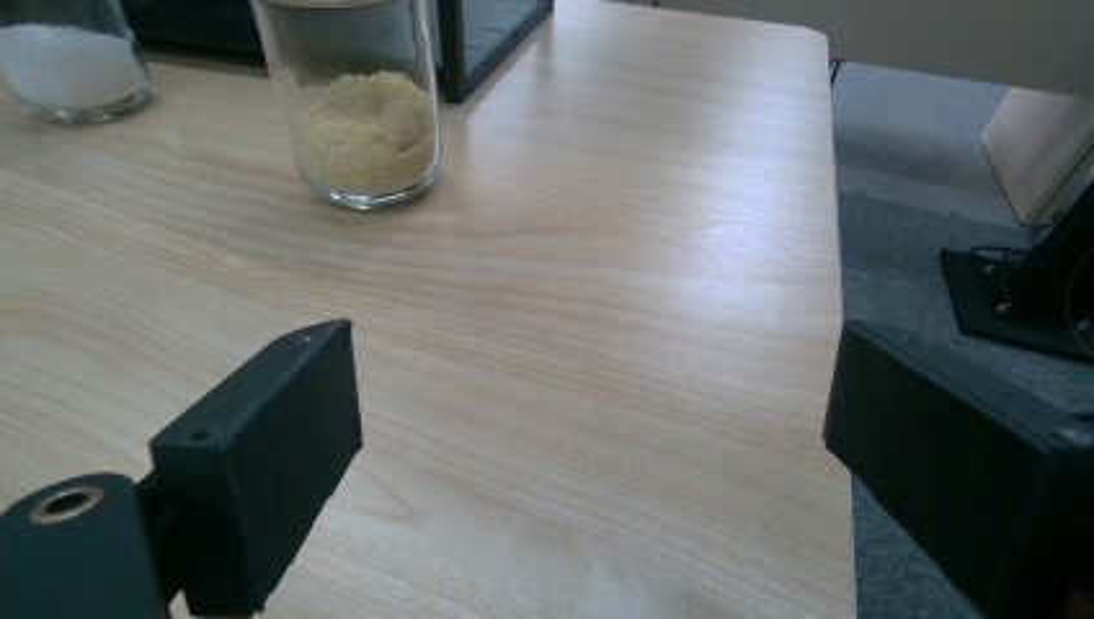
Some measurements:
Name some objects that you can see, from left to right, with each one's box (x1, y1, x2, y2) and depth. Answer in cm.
glass jar: [0, 0, 150, 121], 26.0 cm
glass jar: [253, 0, 441, 209], 19.5 cm
black metal frame: [436, 0, 555, 103], 30.5 cm
black metal base: [939, 250, 1094, 364], 120.0 cm

